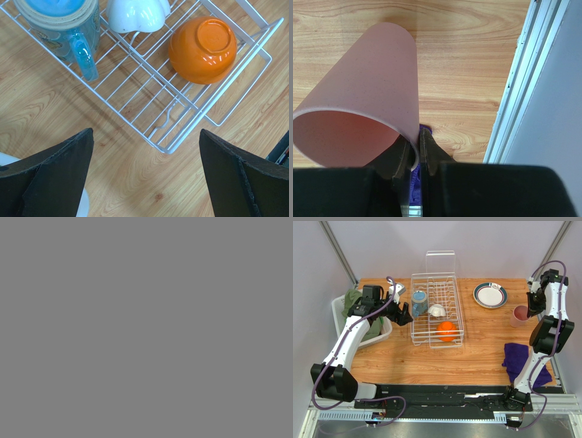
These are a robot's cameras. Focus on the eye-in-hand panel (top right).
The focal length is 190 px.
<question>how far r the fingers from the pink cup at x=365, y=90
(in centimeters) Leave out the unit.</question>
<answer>6</answer>
